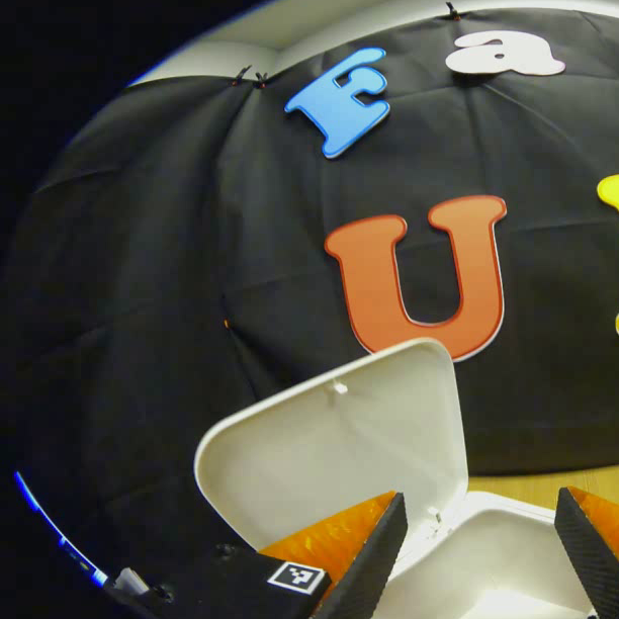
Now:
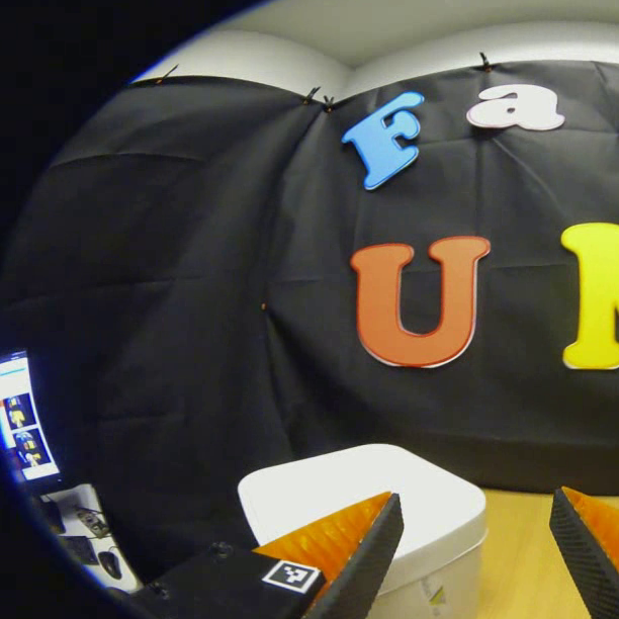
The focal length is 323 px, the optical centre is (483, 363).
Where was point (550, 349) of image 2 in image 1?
[601, 319]
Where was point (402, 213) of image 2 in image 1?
[381, 181]
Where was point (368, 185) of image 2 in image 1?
[329, 152]
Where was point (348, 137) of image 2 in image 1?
[292, 105]
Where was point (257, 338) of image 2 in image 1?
[229, 362]
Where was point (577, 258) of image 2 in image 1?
[618, 213]
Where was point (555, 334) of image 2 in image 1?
[604, 301]
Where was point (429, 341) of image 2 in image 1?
[449, 329]
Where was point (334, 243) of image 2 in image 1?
[298, 229]
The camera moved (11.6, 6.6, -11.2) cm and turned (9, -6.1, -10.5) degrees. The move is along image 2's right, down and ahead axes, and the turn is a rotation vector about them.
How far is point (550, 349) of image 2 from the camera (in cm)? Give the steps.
Same point in image 1: (601, 319)
Lens distortion: too large to triangulate
Depth by eye ≈ 57.4 cm
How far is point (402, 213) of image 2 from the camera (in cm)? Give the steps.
Same point in image 1: (381, 181)
Lens distortion: too large to triangulate
Depth by eye ≈ 64.0 cm
